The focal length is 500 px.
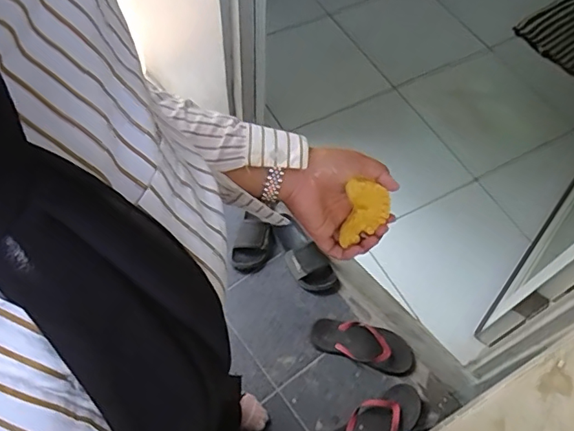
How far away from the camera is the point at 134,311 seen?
0.676ft

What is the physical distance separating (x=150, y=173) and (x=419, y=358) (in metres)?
1.158

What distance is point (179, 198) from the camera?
260mm

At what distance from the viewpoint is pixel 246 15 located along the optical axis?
3.689 ft

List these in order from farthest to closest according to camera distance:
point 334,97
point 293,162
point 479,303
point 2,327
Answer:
point 334,97 > point 479,303 > point 293,162 > point 2,327

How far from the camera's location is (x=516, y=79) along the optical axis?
1689 mm

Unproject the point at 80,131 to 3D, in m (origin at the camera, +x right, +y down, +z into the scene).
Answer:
(-0.088, -0.036, 0.214)

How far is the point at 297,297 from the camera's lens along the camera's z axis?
53.05 inches

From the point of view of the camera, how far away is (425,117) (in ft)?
5.116

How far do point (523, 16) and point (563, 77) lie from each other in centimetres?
25.7

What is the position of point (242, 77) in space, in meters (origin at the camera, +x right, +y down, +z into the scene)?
(-0.110, -0.344, 1.253)

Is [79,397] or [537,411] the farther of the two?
[537,411]

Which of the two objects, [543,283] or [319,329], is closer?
[543,283]

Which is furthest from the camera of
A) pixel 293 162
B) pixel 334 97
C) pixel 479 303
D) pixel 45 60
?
pixel 334 97

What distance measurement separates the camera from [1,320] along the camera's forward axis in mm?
186

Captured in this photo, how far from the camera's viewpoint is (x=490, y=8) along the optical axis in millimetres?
1759

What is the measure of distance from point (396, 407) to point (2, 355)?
116.1 cm

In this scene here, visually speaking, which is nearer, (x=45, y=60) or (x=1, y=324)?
(x=1, y=324)

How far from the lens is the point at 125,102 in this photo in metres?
0.234

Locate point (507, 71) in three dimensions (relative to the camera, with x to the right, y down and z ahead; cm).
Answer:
(74.2, -48.3, 169.9)

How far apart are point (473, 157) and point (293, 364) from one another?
30.93 inches

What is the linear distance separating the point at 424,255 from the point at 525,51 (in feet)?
2.531

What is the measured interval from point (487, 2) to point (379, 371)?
1333 mm
